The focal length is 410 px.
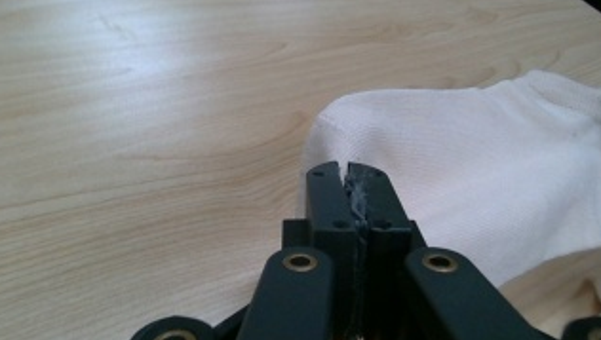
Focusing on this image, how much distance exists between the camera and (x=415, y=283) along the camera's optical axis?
6.8 centimetres

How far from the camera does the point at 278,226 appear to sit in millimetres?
180

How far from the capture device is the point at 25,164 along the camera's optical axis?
17.1 centimetres

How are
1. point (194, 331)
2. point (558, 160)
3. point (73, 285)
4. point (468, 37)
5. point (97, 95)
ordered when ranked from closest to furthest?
point (194, 331) < point (73, 285) < point (558, 160) < point (97, 95) < point (468, 37)

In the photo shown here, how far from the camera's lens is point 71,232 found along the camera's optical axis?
0.513 feet

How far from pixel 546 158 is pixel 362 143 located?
92 mm

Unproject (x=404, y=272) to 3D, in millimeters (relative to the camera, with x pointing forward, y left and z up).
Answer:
(71, -18, -18)

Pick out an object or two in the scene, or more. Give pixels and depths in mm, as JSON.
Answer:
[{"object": "fabric", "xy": [508, 171], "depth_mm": 154}]

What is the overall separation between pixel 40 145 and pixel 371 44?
0.709ft

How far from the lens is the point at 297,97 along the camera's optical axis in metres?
0.24

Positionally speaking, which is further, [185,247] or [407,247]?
[185,247]

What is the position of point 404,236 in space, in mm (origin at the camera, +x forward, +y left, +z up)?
(77, -20, -13)

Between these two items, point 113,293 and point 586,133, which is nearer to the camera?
point 113,293

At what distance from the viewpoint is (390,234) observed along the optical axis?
79 millimetres

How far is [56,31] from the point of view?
8.99 inches

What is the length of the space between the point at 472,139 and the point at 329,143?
0.217 feet

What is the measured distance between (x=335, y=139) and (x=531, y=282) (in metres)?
0.14

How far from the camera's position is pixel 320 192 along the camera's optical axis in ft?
0.31
